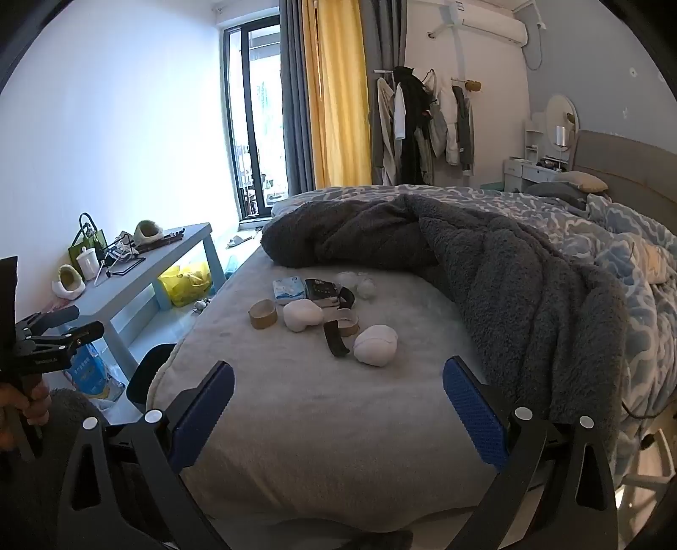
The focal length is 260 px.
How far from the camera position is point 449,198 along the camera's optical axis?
1045mm

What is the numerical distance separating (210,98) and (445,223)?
2.392 m

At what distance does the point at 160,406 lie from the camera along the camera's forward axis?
26.9 centimetres

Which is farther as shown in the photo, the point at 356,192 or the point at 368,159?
the point at 368,159

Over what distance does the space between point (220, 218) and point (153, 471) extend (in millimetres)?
2399

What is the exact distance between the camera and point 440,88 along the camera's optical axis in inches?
57.94

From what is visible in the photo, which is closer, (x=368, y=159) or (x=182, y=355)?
(x=182, y=355)

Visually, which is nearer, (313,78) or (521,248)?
(521,248)

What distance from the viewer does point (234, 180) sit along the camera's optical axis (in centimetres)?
230.5

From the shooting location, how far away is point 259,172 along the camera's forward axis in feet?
7.645

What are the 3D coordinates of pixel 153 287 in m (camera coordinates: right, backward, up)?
(-1.049, -1.216, -0.009)

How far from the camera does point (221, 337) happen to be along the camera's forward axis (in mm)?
370

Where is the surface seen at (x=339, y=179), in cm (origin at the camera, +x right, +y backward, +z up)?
(1.3, -199.4, 86.5)

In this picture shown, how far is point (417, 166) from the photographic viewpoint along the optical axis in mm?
1794

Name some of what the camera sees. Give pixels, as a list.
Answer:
- fuzzy grey sleeve (72, 406)

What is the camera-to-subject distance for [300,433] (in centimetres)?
23.6

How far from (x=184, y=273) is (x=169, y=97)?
126.8 cm

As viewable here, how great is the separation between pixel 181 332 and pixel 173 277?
356 mm
